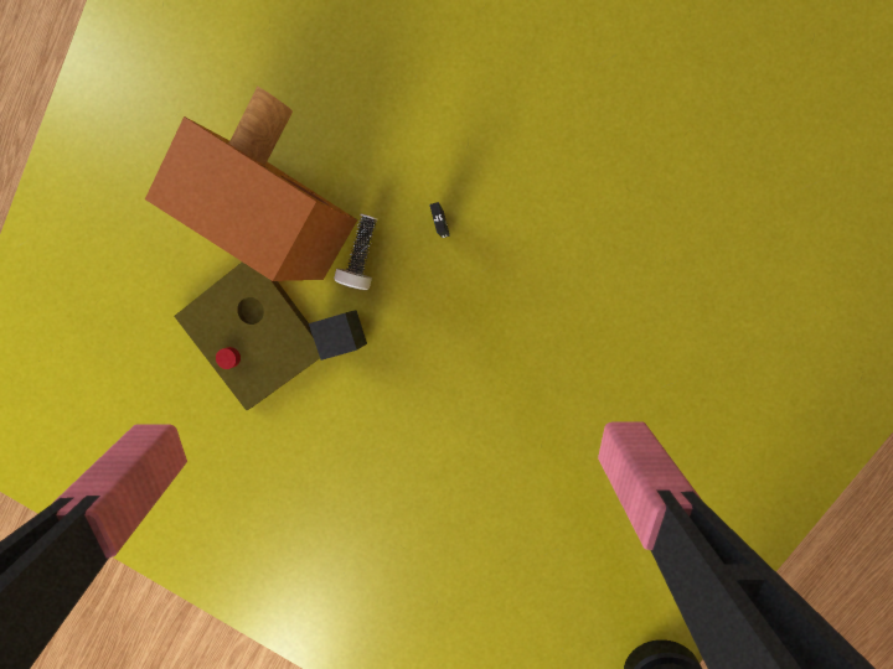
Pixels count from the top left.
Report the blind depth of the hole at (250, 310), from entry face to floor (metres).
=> approx. 0.009 metres
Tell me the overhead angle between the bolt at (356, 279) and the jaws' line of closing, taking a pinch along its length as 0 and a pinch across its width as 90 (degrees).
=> approx. 73 degrees
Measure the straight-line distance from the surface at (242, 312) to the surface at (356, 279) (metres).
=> approx. 0.151 metres
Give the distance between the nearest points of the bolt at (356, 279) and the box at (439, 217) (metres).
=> approx. 0.059 metres
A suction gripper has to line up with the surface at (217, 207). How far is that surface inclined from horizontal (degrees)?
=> approx. 0 degrees
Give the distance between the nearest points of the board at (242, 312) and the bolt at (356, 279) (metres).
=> approx. 0.062 metres
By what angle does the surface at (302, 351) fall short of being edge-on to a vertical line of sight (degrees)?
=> approx. 90 degrees
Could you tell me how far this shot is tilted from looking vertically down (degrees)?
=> approx. 9 degrees
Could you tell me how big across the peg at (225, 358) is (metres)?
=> approx. 0.024 metres
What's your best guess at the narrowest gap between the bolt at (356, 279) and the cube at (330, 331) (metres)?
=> approx. 0.027 metres
